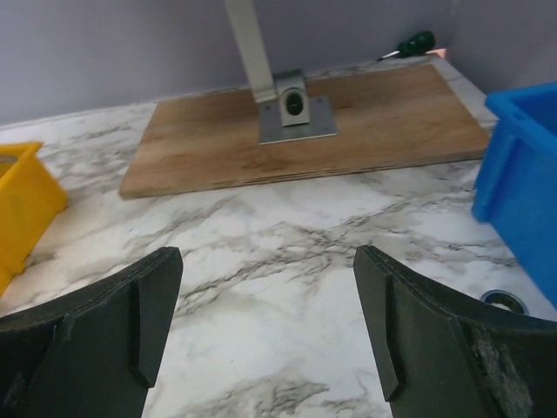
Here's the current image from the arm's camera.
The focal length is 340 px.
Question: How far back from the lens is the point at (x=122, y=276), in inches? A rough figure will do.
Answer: 4 in

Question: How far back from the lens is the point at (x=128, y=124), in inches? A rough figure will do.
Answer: 22 in

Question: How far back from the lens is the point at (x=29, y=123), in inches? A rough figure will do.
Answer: 24 in

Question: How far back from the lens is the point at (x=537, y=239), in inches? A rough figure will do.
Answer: 10 in

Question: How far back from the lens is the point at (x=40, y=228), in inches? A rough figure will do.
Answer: 15 in

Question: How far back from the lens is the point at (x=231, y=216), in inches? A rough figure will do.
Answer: 15 in

